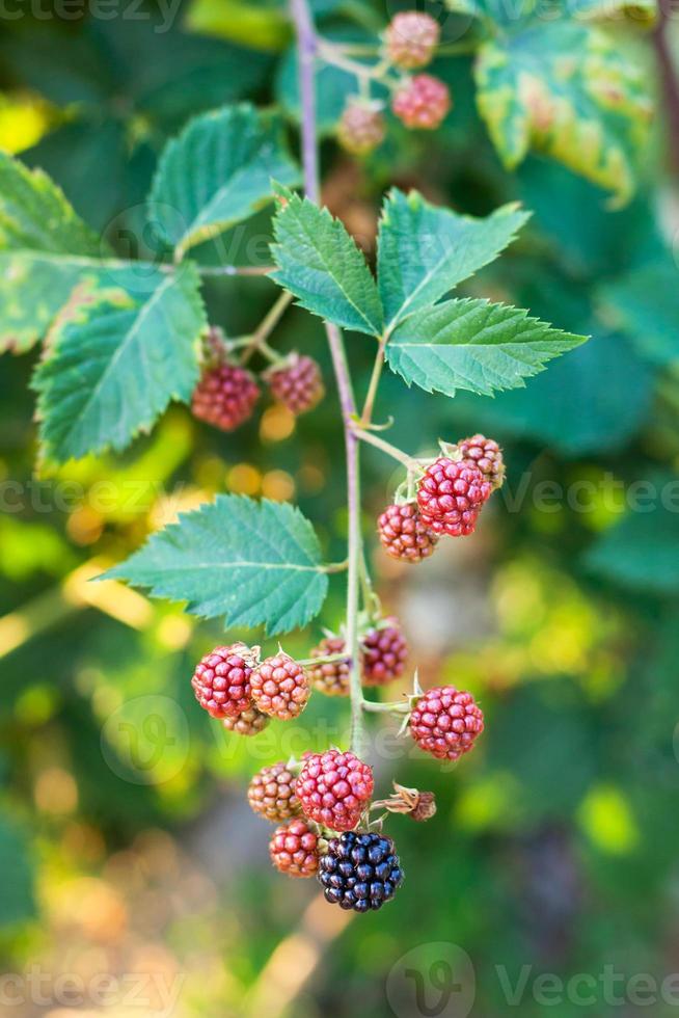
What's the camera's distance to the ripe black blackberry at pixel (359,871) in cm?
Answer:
around 25.2 cm
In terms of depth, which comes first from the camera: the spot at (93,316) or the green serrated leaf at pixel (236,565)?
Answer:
the green serrated leaf at pixel (236,565)
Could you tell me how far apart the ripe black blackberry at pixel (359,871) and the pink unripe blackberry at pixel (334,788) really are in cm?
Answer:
around 1.7 cm
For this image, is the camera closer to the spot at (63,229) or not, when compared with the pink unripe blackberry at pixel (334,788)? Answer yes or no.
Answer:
no
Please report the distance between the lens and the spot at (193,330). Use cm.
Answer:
around 31.7 cm
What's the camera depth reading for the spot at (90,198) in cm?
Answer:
around 41.9 cm
